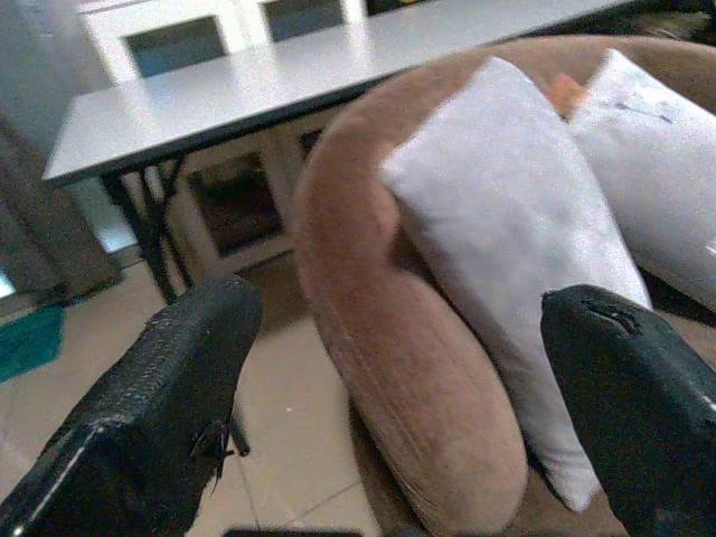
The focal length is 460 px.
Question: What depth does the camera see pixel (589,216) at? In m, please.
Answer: 0.421 m

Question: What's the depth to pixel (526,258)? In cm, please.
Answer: 39.3 cm

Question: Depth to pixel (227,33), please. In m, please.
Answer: 1.216 m

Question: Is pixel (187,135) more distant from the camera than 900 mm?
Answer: no

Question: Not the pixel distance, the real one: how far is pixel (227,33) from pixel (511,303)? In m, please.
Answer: 1.155 m

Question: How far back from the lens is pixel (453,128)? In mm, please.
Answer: 406 mm

